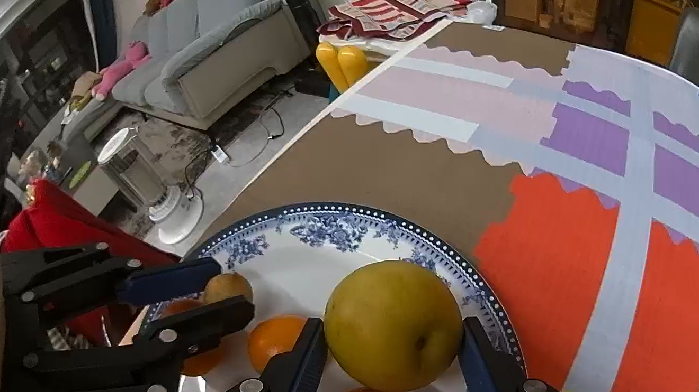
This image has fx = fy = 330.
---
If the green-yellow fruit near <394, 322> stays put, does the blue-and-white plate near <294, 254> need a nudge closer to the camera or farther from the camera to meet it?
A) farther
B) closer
B
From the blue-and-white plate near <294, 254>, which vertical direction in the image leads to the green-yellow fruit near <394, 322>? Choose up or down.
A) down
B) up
A
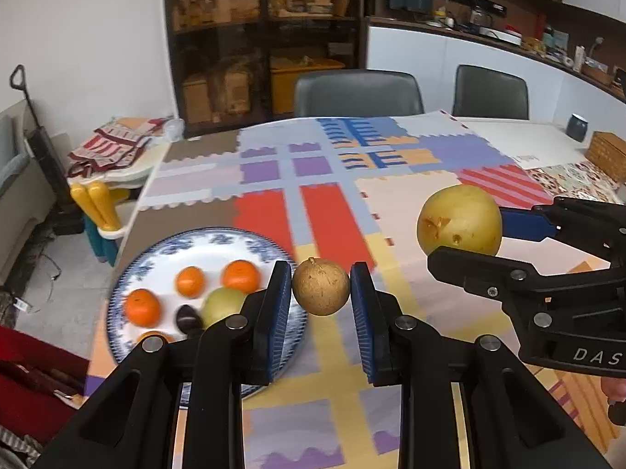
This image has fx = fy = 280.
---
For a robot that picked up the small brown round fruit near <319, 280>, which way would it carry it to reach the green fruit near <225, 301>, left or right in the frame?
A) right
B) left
B
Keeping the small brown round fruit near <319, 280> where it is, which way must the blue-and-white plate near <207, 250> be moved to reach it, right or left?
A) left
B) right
B
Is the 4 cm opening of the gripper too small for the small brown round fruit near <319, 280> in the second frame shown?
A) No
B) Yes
A
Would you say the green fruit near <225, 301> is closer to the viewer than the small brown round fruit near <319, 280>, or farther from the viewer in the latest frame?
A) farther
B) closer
A
